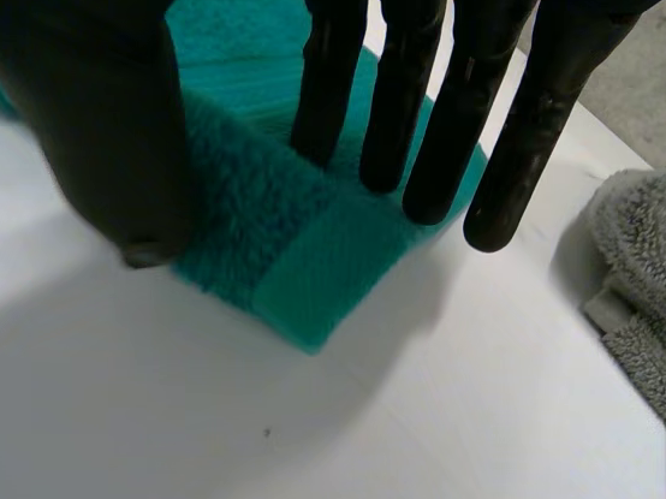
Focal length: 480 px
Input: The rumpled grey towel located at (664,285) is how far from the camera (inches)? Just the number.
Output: 7.0
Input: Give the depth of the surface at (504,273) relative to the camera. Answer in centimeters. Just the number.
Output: 20.4
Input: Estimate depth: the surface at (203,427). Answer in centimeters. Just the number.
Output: 10.2
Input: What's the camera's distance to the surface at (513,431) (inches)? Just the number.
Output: 5.8
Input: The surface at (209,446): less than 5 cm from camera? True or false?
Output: False
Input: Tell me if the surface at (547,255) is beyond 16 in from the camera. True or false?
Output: False
